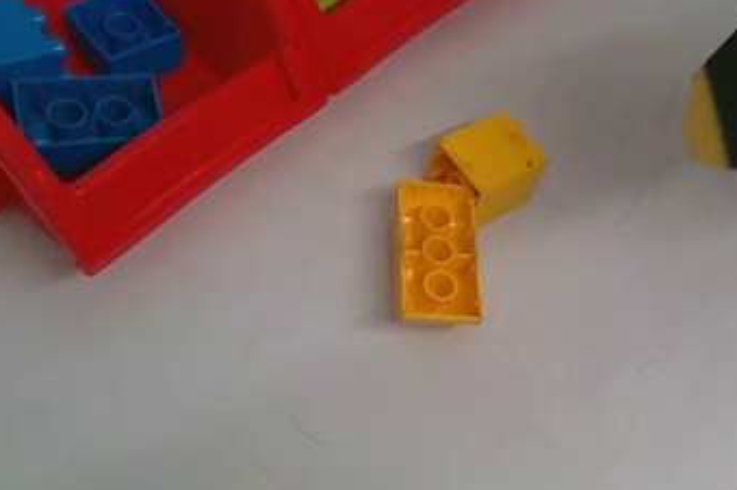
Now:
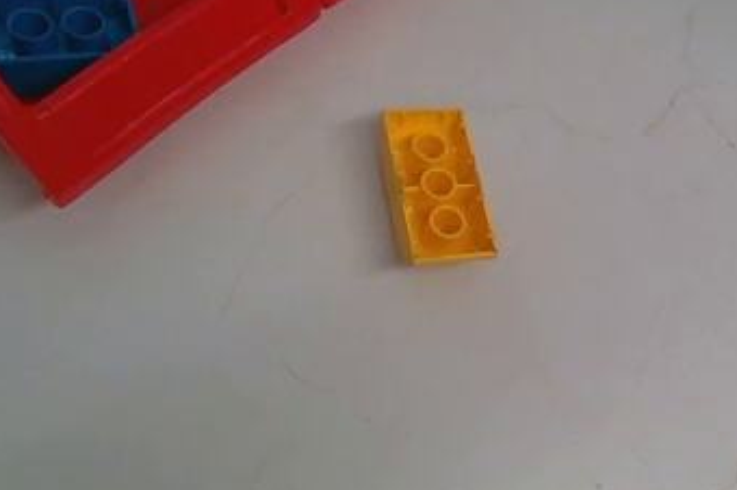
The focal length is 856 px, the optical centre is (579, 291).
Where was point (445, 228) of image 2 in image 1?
[438, 291]
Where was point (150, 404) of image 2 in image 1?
[167, 457]
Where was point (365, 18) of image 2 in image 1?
[368, 103]
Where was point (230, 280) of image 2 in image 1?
[243, 343]
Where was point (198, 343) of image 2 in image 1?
[212, 401]
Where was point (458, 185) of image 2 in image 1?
[457, 254]
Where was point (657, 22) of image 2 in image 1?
[639, 103]
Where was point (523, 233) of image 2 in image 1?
[516, 297]
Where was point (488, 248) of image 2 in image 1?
[475, 313]
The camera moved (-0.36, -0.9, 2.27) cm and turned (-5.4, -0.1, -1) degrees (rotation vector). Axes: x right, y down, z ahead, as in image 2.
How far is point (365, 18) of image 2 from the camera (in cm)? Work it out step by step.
Same point in image 1: (368, 103)
Lens distortion: small
Without the rotation = (368, 103) rotated by (5.4, 0.1, 1) degrees = (368, 13)
Parallax in y = 13 - 18 = -5 px, too small to triangulate
Estimated depth ~ 35.6 cm
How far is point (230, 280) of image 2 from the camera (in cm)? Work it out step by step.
Same point in image 1: (243, 343)
Lens distortion: small
Without the rotation = (243, 343) rotated by (5.4, 0.1, 1) degrees = (245, 256)
Parallax in y = 256 - 280 = -24 px
Pixels from centre = 256 - 291 = -35 px
Depth = (focal length * move down - pixels from centre * move ahead) / parallax = (856 * (-0.9) - (-35) * 2.27) / (-24) = (-770.4 - (-79.45)) / (-24) = -690.95 / (-24) = 28.8 cm
